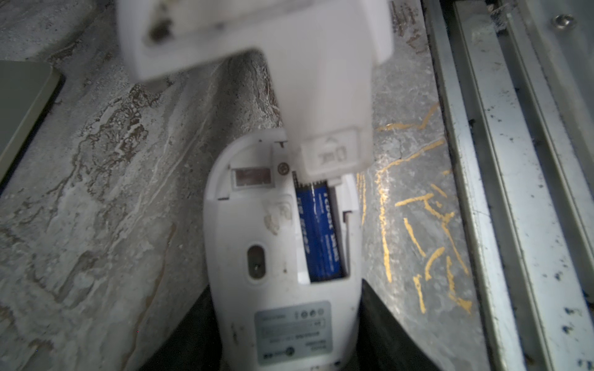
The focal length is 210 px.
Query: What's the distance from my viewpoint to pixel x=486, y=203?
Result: 4.2 inches.
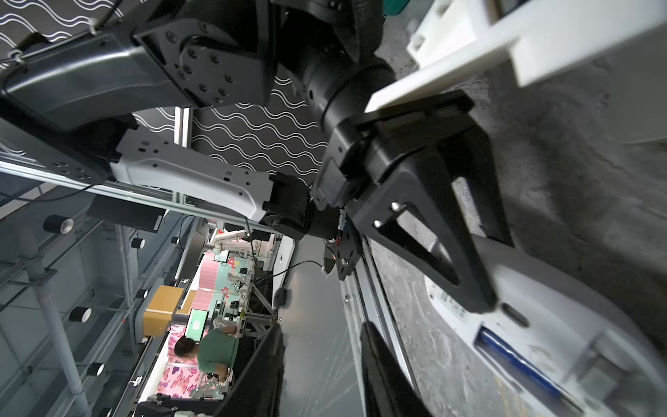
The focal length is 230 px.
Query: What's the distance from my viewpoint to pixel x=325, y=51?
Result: 5.9 inches.
